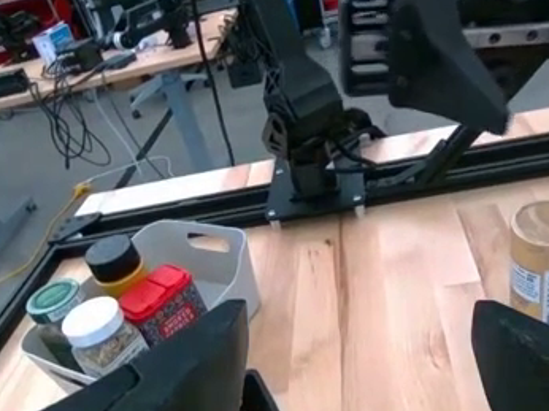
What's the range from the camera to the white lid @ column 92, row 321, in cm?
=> Approx. 39.1 cm
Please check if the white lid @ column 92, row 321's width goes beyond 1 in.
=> Yes
